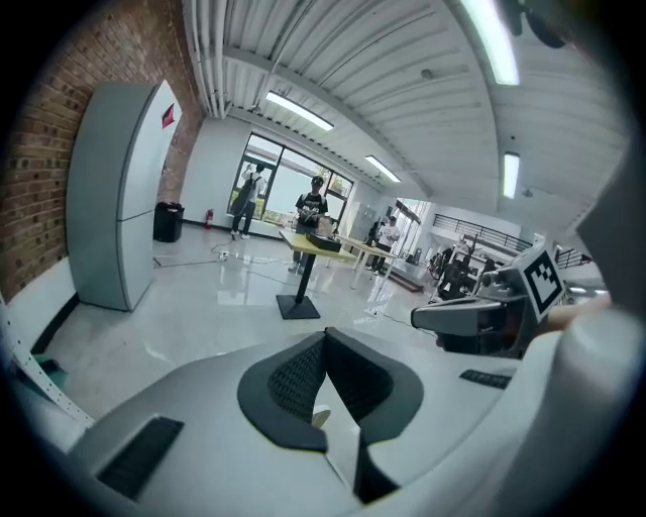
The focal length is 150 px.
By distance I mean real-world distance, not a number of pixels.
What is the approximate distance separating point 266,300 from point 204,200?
117.47 inches

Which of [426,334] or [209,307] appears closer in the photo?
[209,307]

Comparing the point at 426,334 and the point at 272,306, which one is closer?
the point at 272,306

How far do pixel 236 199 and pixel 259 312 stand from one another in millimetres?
2729

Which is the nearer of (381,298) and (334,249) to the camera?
(334,249)

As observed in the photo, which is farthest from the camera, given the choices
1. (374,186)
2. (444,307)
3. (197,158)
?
(374,186)

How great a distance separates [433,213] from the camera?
4.971 meters

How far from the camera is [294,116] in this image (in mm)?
2468

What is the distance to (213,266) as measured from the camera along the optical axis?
65.82 inches

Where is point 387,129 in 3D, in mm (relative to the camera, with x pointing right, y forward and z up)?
(1100, 2086, 2195)

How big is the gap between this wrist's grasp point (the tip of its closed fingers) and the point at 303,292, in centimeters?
143.1

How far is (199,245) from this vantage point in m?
2.006

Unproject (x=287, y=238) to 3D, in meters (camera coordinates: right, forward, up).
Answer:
(-0.290, 1.193, 0.138)

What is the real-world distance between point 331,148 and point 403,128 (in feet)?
7.168

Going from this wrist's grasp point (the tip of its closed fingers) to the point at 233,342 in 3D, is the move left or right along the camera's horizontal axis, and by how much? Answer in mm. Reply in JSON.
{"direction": "left", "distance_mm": 619}

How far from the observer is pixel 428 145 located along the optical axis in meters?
2.014

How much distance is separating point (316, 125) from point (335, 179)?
1.972m

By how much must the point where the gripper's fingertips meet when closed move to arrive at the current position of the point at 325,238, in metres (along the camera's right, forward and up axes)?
(0.007, 1.101, 0.192)

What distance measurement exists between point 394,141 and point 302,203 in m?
2.179

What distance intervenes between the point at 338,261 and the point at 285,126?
367.4 centimetres

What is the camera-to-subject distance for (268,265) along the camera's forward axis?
232.7cm

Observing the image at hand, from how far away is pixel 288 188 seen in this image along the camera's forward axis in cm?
392.3

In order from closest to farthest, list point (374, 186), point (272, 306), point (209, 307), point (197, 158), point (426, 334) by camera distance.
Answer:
point (209, 307) → point (272, 306) → point (426, 334) → point (197, 158) → point (374, 186)

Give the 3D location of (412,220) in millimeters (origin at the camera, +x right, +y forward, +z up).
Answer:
(3328, 5190, 1333)

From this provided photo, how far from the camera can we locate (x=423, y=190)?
3.581m

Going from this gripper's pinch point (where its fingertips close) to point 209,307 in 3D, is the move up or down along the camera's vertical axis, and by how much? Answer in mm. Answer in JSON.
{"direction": "down", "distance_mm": 374}

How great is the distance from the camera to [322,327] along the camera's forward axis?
53.57 inches
